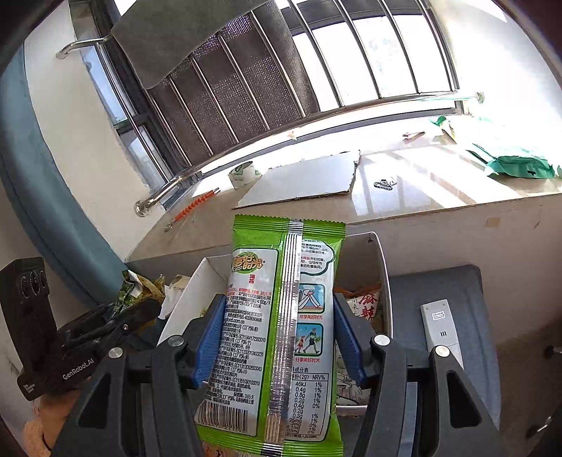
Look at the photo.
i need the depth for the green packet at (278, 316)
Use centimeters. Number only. 10.3
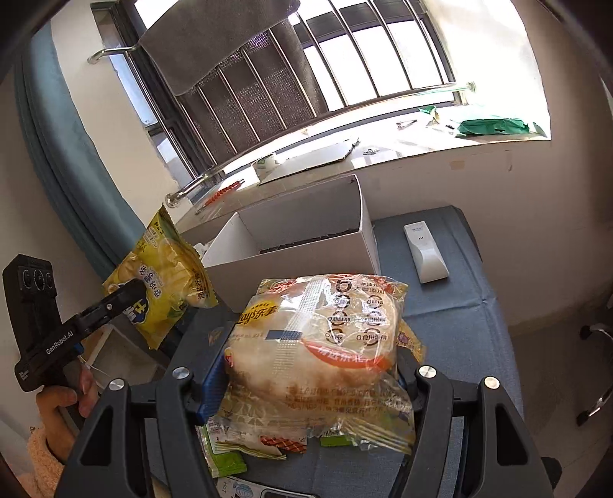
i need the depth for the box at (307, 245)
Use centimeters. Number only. 28.8
